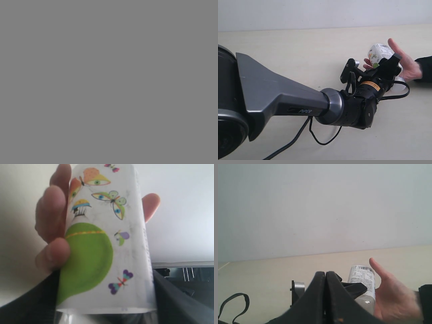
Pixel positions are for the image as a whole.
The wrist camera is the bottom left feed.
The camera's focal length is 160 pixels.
displacement to the bottle at pixel (104, 247), fingertip origin, gripper axes
(Unit: inches)
left by 0.1in, up by 1.4in, back by 0.8in
